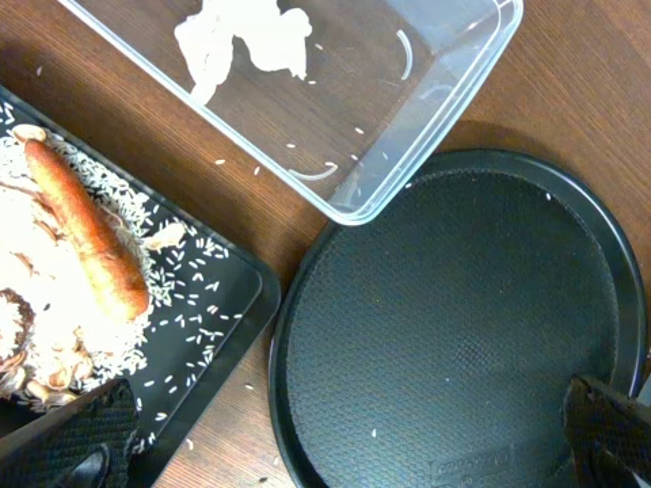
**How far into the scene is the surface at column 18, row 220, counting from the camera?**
29.0 centimeters.

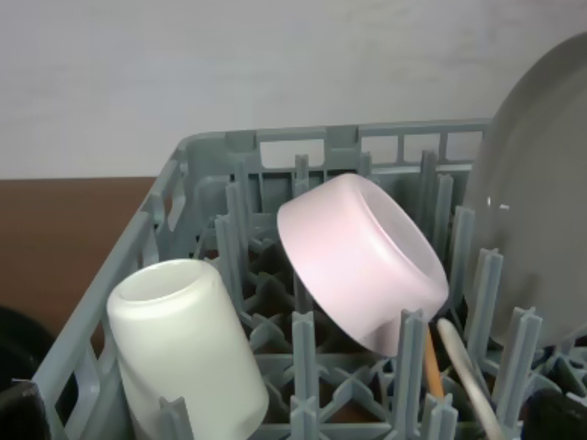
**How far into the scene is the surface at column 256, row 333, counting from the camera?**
33.0 centimeters.

